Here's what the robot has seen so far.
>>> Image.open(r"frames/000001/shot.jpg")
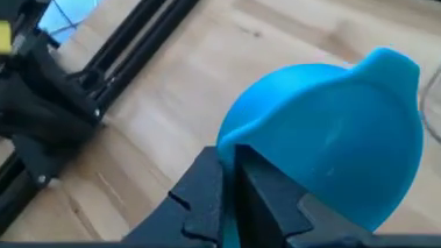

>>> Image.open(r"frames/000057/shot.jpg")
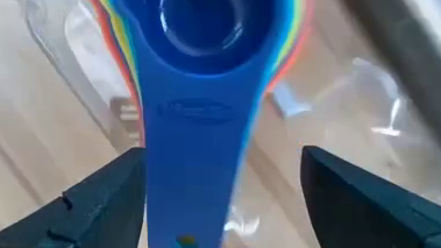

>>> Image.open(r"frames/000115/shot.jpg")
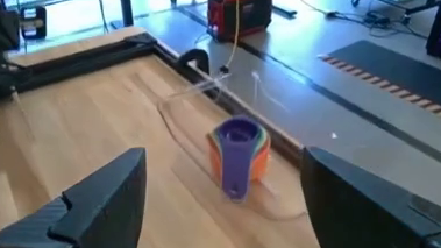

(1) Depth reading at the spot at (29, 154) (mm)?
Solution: About 583 millimetres.
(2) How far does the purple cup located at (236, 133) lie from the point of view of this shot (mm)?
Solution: About 525 millimetres.
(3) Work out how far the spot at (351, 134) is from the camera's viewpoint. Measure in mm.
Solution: About 2021 millimetres.
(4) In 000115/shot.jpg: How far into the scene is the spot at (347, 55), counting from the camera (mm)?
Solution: About 2750 millimetres.
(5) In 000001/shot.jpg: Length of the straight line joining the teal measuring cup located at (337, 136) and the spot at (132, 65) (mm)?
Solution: About 423 millimetres.
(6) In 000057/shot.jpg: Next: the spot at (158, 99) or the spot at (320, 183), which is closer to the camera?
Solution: The spot at (320, 183).
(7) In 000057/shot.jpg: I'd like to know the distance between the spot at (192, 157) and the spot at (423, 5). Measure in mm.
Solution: About 146 millimetres.
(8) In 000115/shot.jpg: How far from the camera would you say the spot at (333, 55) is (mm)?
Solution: About 2751 millimetres.
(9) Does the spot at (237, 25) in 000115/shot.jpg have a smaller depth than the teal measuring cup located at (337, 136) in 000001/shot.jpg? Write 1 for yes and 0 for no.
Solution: 0
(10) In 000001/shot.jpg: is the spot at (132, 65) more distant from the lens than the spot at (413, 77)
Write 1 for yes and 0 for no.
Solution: 1
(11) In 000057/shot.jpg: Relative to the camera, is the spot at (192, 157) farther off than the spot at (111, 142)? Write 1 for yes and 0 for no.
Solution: 0
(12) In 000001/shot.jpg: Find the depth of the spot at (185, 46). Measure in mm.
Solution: About 493 millimetres.
